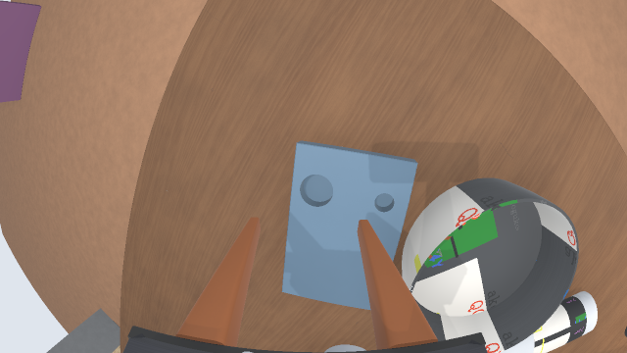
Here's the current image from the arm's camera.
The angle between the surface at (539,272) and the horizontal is 87°.
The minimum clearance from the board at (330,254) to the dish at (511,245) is 0.006 metres.
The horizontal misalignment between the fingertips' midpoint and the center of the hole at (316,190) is 0.011 metres.
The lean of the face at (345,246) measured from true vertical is 90°.
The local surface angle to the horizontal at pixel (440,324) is 87°.
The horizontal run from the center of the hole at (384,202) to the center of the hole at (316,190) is 0.043 metres.
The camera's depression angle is 72°.
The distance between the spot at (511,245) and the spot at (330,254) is 0.135 metres.
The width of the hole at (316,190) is 0.021 metres.
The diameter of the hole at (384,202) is 0.012 metres.
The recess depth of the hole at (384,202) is 0.009 metres.
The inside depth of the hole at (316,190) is 0.010 metres.
